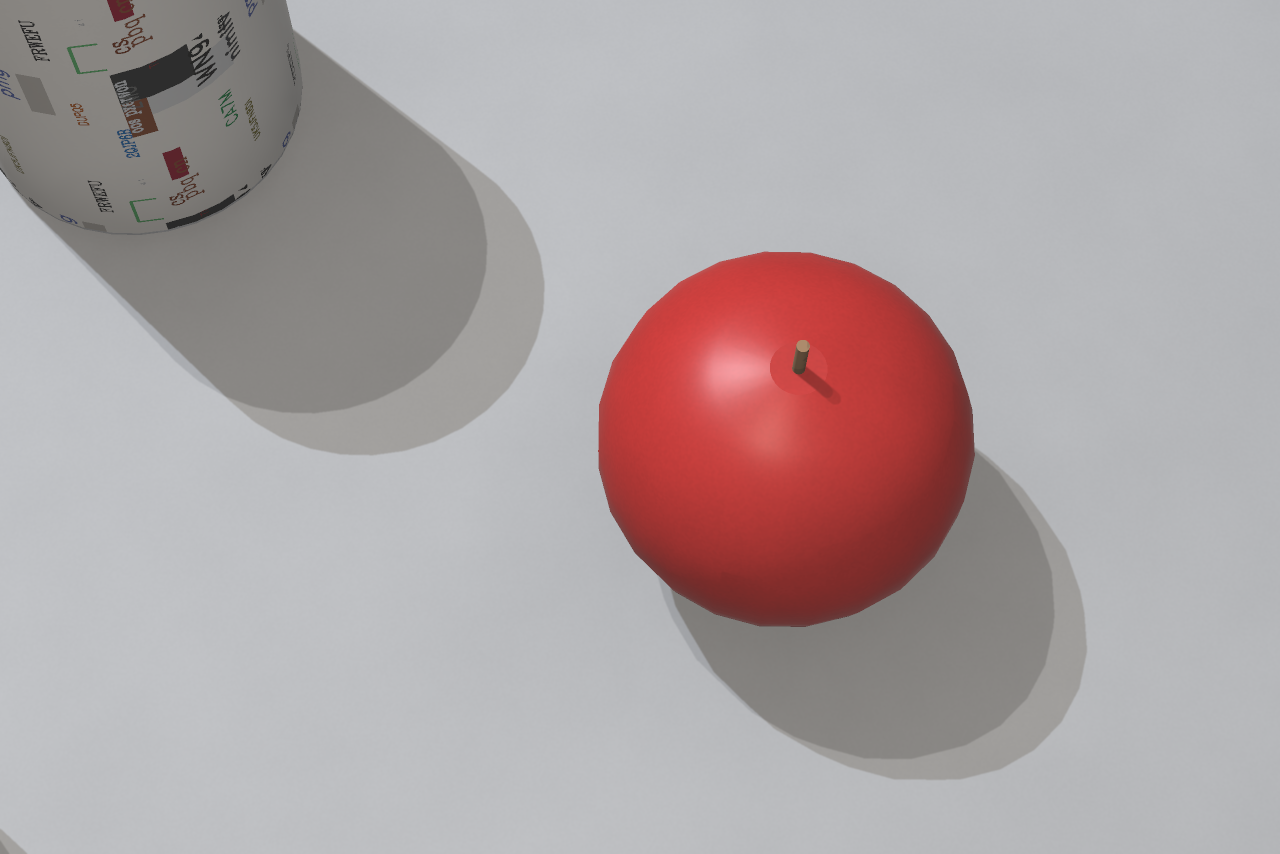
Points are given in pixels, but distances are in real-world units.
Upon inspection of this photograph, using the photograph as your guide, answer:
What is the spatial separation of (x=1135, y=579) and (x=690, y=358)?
0.395ft

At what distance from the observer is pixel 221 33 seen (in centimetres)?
45.9

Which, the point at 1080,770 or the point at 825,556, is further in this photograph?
the point at 1080,770

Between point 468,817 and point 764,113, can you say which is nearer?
point 468,817

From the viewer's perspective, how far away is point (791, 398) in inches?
16.71

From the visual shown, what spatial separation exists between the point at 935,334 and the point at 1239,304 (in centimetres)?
10.2

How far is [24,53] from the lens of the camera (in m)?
0.440

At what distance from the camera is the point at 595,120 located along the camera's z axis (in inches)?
20.77

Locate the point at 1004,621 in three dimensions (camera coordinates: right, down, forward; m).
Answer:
(0.078, 0.042, 0.482)

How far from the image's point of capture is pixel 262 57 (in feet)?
1.583

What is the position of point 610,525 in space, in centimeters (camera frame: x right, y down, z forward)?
(-0.6, 2.1, 48.9)

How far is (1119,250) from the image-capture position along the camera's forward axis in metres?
0.517

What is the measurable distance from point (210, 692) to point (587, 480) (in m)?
0.092

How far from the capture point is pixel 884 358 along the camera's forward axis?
43.1cm

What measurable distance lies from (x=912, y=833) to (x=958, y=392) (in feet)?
0.306

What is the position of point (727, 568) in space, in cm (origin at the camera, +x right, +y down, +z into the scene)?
(1.7, 2.7, 43.3)

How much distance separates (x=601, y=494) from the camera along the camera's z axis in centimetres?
49.2

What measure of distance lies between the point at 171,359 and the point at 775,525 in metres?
0.155

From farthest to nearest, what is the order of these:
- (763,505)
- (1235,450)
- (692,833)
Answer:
(1235,450) → (692,833) → (763,505)

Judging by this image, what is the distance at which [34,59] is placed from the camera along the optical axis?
0.441 m

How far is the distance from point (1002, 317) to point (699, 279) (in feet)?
0.308

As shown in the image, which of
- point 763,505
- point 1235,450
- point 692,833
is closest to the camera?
point 763,505
